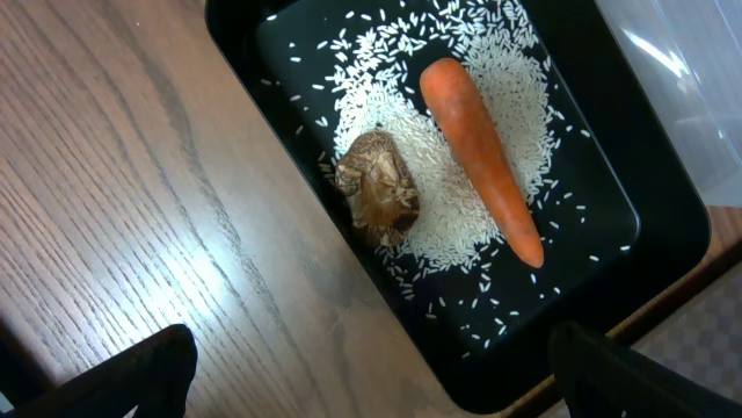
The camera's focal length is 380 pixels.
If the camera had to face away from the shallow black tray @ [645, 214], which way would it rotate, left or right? Left.
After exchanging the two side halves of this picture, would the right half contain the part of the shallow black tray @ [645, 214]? No.
